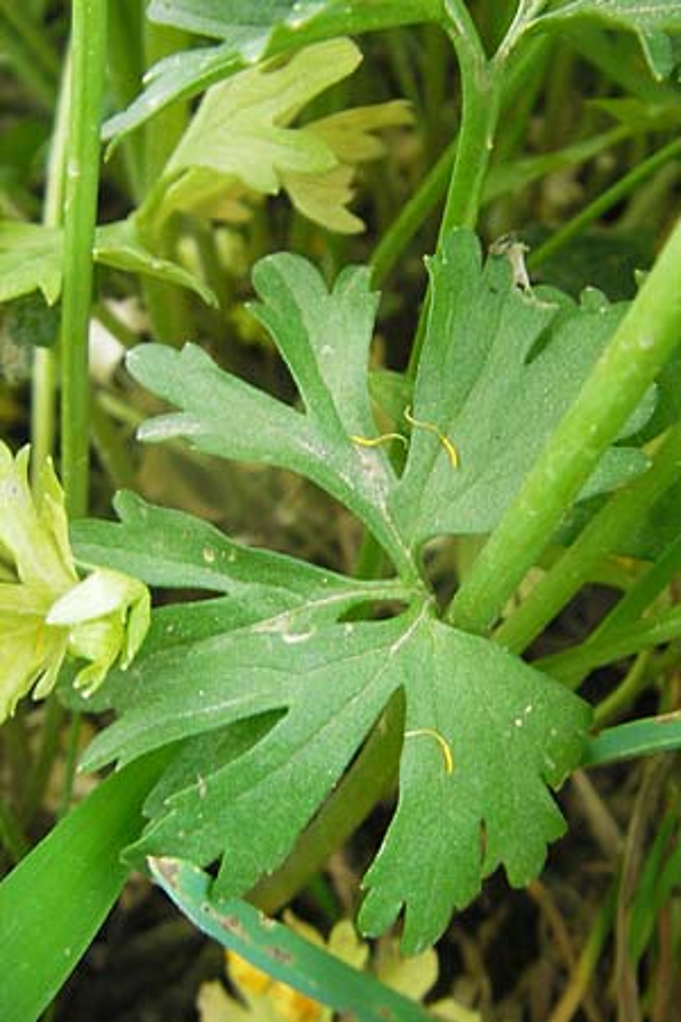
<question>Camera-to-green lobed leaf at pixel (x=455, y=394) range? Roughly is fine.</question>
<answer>10 inches.</answer>
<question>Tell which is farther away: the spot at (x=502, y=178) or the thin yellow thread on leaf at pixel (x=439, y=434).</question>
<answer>The spot at (x=502, y=178).</answer>
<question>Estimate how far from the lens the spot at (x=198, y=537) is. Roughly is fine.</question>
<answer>10 inches.</answer>
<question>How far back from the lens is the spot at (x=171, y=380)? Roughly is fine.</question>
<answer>10 inches.</answer>
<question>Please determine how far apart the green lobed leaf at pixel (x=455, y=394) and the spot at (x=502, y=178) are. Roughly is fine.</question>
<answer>3 inches.</answer>
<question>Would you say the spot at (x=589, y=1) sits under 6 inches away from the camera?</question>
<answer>No.</answer>
